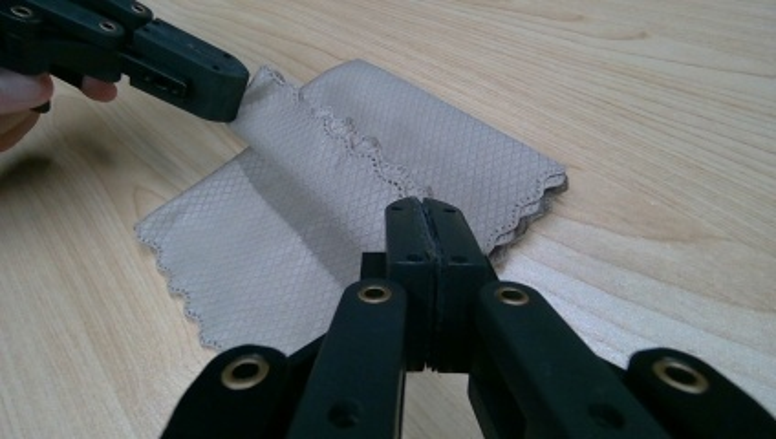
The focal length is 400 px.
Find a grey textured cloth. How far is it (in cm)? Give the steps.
Location: (260, 240)
Opposite edges: (160, 267), (469, 116)
Span in pixels = sqrt((469 - 160)^2 + (267 - 116)^2) = 344 px
True span: about 14.3 cm
Depth = focal length * true span / span in pixels = 400 * 14.3 / 344 = 16.6 cm
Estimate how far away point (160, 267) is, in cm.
16.3
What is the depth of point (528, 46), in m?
0.206
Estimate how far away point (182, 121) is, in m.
0.219
